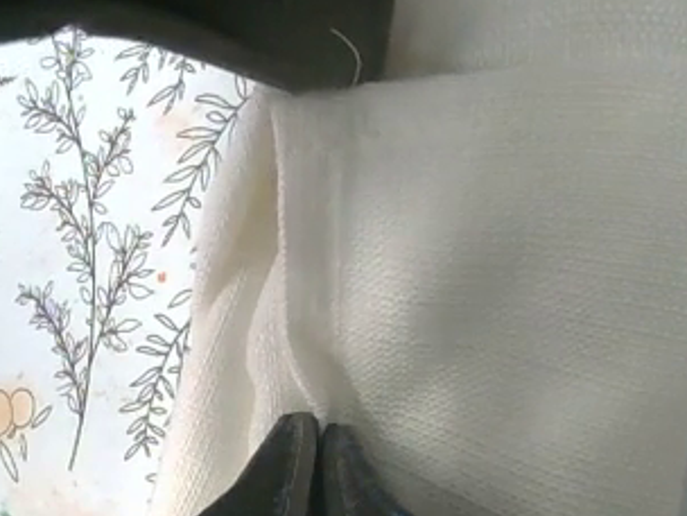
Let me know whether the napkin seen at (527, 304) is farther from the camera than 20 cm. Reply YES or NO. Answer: NO
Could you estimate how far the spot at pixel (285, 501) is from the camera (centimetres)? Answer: 10.1 cm
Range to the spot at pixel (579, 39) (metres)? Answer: 0.131 m
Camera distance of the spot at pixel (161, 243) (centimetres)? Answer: 18.4 cm
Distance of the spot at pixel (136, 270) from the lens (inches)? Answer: 7.3 in
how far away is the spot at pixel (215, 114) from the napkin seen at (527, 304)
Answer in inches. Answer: 3.3 in
